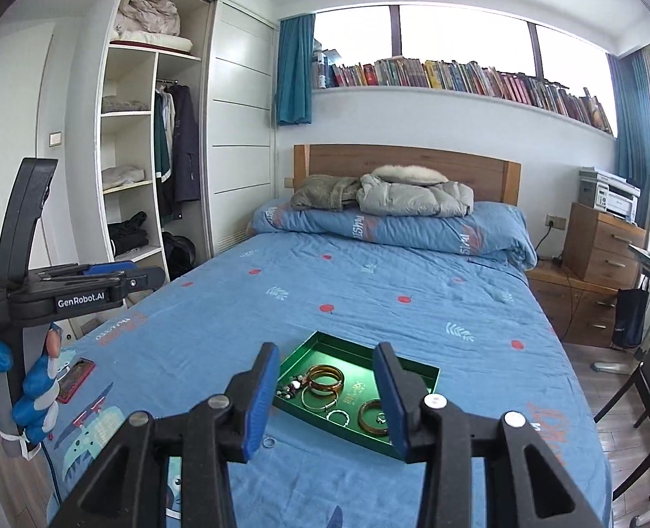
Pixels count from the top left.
Prompt: In this picture, how far from the camera is point <340, 356>? [metres]
Response: 0.60

Prompt: Please compute the straight-line distance between point <427, 226> and point <431, 212>. [metres]
Response: 0.07

Prompt: For this photo, is point <427, 226> or point <186, 285> closer to the camera?
Response: point <186, 285>

Prompt: Kindly provide the distance between point <186, 285> and point <340, 356>. [metres]
Response: 0.67

Prompt: More than 0.48 metres between the camera and point <141, 143>? Answer yes or no.
Response: Yes

